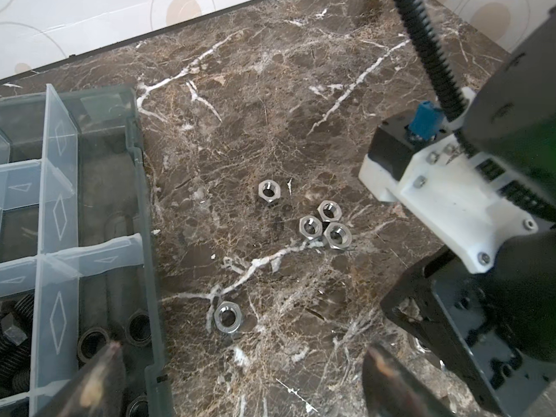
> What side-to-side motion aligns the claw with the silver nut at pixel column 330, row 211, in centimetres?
My estimate is 8.6 centimetres right.
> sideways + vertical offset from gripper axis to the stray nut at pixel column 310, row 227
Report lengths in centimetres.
Shift 6.5 centimetres right and 5.5 centimetres down.
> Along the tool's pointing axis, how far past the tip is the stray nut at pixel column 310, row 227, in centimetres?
Still 16.6 centimetres.
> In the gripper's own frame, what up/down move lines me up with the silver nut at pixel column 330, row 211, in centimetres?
Shift 4.5 centimetres down.
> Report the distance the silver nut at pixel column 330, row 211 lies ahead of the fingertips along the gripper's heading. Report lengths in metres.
The silver nut at pixel column 330, row 211: 0.178 metres.
